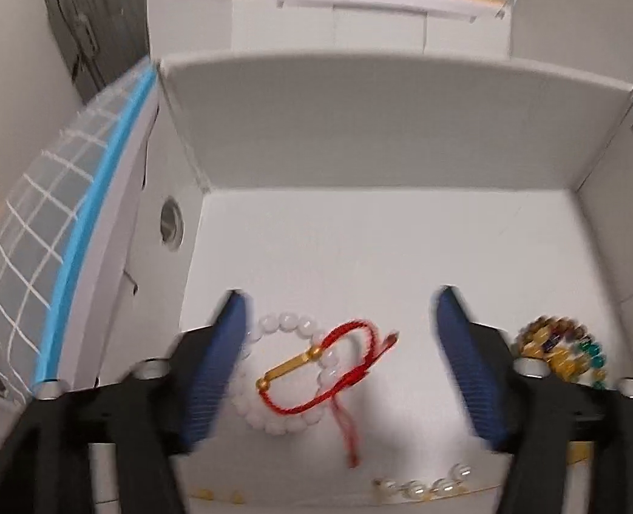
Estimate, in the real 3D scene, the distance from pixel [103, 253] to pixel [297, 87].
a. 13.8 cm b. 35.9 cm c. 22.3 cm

a

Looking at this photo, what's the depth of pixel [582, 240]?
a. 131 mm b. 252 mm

b

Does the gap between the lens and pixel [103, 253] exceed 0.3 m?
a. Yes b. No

b

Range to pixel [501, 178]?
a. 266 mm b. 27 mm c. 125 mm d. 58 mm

a

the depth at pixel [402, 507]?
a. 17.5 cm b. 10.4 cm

a

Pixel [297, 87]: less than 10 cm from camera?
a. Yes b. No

b

